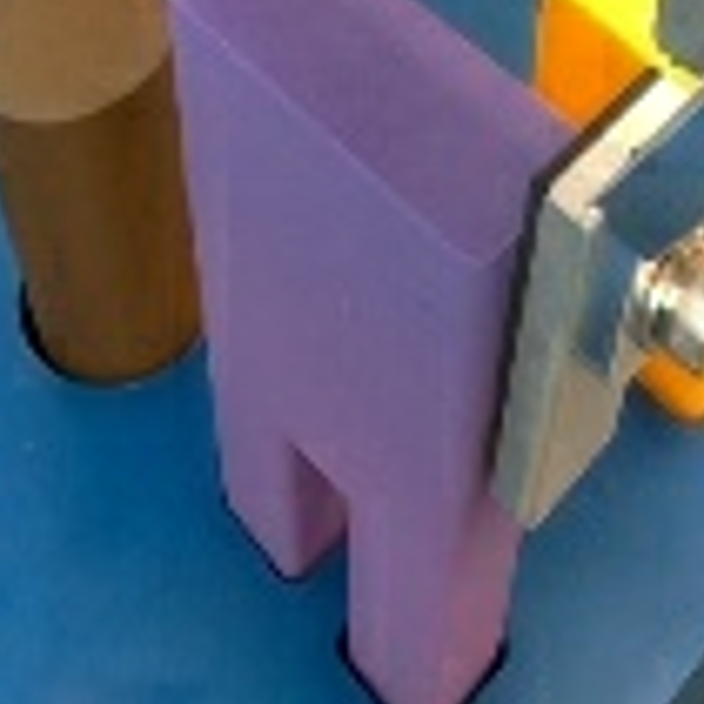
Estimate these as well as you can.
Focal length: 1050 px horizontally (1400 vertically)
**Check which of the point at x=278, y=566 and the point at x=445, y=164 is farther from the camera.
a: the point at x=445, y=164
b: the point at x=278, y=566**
b

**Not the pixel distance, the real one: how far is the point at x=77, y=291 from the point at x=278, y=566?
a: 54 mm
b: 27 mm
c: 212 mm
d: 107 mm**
a

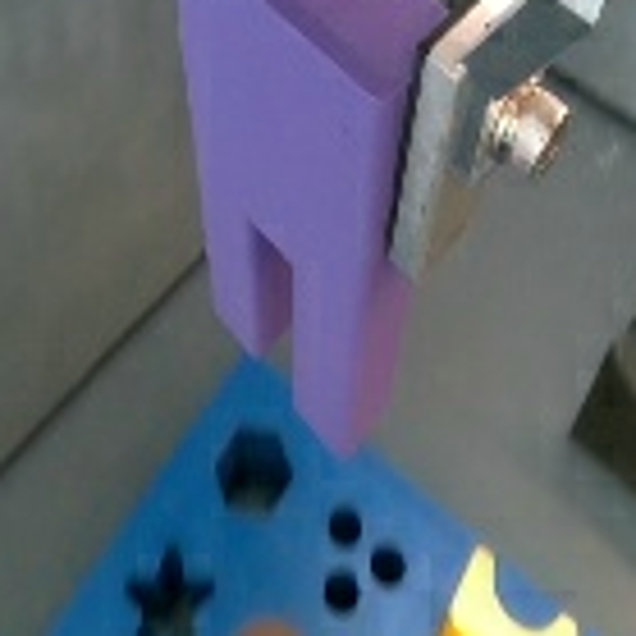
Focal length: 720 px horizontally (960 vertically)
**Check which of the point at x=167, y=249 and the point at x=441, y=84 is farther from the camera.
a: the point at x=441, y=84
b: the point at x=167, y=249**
b

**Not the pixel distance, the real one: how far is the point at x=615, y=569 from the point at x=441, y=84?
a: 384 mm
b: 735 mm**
a

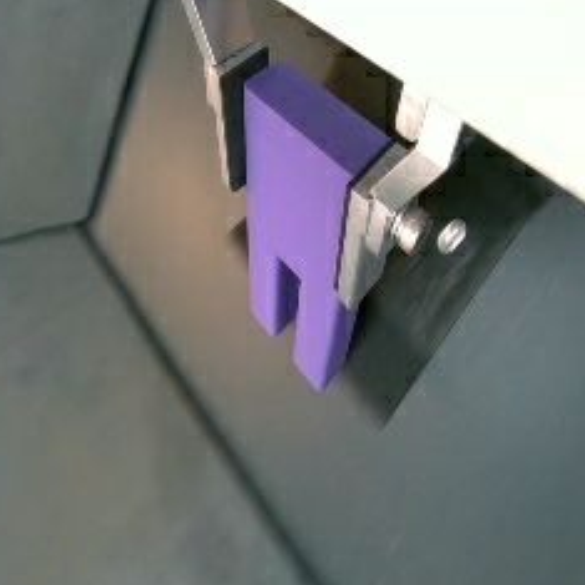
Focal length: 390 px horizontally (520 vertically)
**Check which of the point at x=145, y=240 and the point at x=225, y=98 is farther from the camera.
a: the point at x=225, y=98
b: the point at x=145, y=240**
b

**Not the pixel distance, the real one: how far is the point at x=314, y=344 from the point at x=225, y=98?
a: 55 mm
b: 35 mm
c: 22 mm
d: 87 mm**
d

